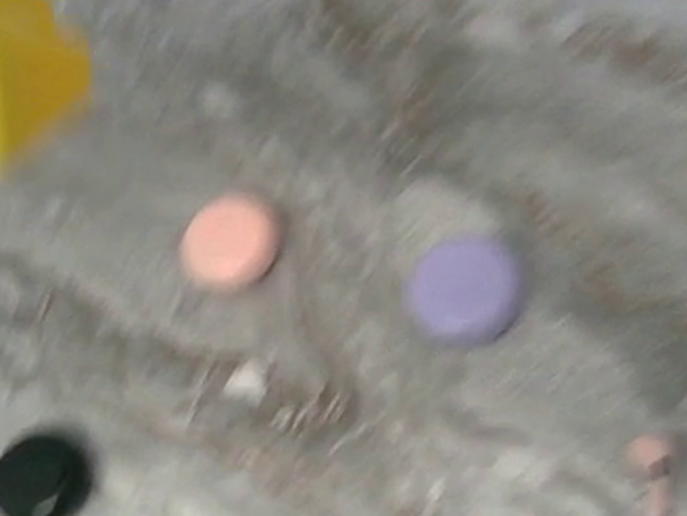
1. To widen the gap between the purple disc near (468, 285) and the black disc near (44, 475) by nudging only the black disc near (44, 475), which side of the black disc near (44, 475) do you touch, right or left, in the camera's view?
right
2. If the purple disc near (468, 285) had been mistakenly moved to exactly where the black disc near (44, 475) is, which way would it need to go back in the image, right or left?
right
